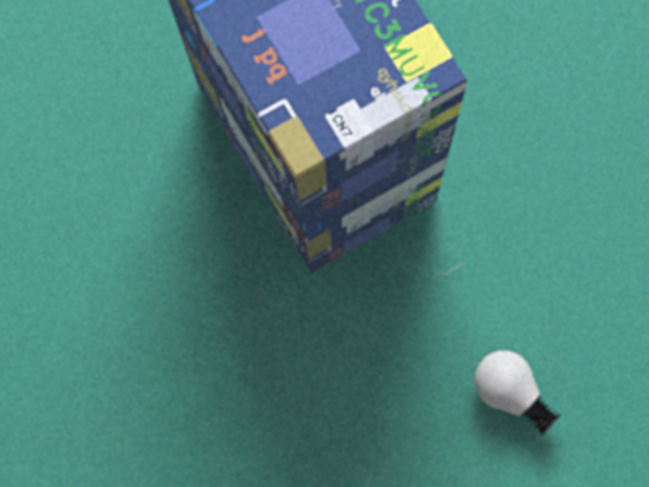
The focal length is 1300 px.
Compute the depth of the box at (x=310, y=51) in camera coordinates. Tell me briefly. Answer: I'd say 0.403m.
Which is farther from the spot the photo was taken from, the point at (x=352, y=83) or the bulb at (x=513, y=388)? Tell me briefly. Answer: I'd go with the bulb at (x=513, y=388).
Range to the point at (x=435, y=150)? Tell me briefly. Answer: Close to 0.463m.
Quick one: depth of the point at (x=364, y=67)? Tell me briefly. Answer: Approximately 0.402m.
